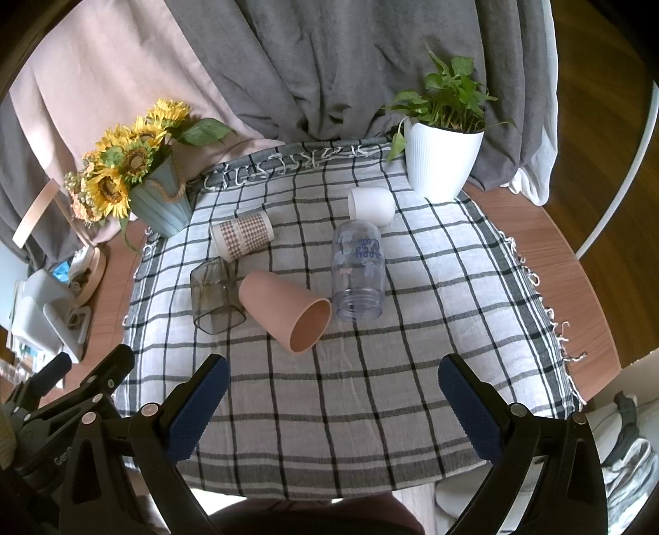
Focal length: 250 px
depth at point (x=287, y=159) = 50.2 cm
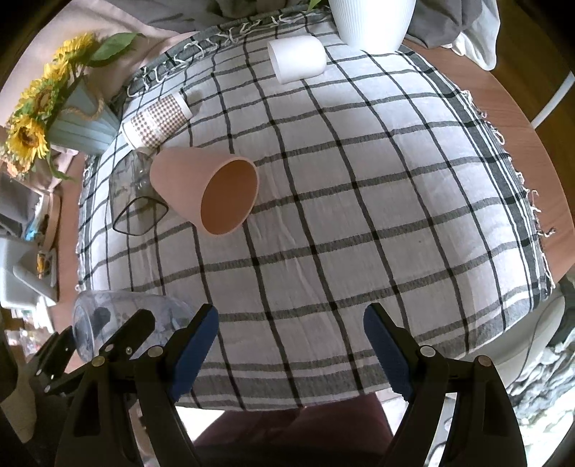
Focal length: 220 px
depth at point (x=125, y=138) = 20.4 cm
